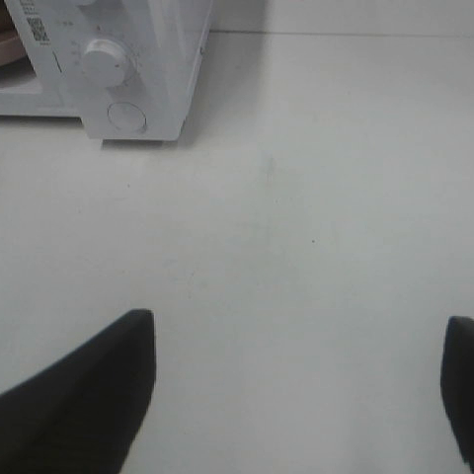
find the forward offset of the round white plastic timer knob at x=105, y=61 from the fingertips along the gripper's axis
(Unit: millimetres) 337 millimetres.
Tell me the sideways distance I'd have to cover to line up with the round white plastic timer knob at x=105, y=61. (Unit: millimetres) 160 millimetres left.
